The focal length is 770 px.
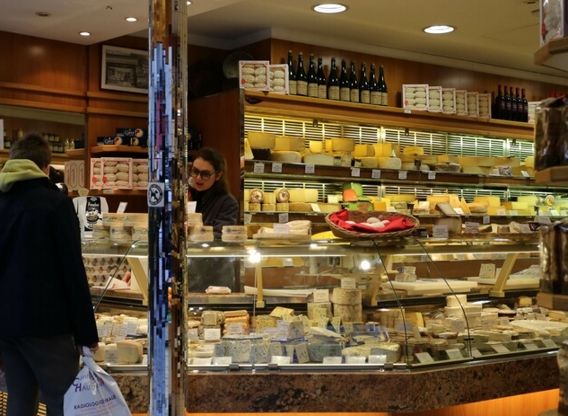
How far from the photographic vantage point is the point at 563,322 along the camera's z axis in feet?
15.6

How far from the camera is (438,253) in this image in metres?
4.22

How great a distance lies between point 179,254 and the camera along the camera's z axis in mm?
3726

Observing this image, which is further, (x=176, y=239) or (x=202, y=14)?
(x=202, y=14)

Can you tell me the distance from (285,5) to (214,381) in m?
4.20

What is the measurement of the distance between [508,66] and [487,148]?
1.06 metres

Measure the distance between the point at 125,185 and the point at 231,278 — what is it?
8.52 ft

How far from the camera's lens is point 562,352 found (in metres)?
2.37

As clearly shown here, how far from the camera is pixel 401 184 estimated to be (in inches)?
338

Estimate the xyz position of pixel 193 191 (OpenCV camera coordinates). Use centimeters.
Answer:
(-65, -12, 547)

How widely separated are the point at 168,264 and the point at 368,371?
1093 millimetres

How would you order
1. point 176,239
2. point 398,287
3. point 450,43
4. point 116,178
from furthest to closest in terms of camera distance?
point 450,43 → point 116,178 → point 398,287 → point 176,239

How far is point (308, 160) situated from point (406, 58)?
2087 mm

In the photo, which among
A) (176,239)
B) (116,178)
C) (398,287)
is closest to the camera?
(176,239)

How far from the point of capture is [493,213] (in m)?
8.95

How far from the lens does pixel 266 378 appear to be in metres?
3.71

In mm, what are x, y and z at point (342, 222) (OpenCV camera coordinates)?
(307, 76, 4057)

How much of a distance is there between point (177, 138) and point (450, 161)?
5.64 m

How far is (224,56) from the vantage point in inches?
320

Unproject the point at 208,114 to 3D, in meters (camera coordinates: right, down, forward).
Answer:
(-0.74, -0.92, 7.51)

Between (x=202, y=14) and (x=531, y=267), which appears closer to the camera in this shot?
(x=531, y=267)

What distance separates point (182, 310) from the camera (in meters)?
3.71
